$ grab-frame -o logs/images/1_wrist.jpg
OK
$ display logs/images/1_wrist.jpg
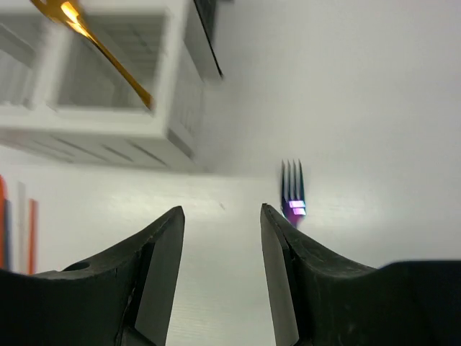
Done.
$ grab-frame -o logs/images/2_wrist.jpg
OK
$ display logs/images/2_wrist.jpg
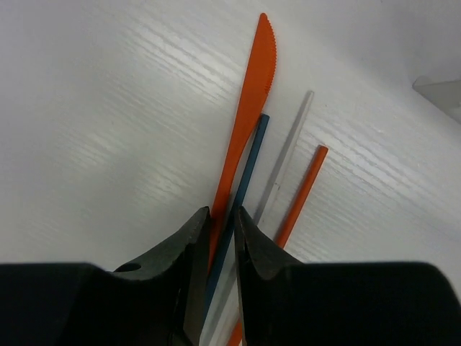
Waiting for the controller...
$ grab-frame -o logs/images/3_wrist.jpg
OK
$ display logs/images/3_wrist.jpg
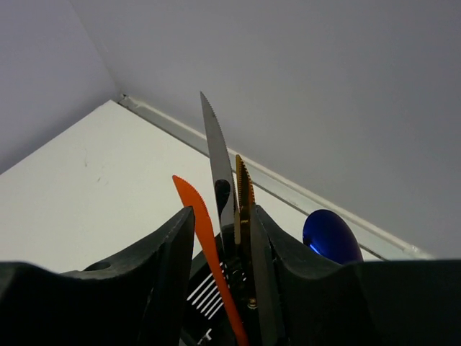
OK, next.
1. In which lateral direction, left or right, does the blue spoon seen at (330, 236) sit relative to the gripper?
Easy: right.
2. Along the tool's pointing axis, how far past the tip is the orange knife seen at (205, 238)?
The orange knife seen at (205, 238) is 0.4 inches ahead.
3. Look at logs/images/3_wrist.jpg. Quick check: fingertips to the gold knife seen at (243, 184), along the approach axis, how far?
That'd be 1.5 inches.
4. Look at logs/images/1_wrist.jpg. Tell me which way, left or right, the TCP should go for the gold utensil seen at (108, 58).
left
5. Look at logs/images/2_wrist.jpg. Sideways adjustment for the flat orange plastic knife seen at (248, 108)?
Best guess: 0.6 inches right.
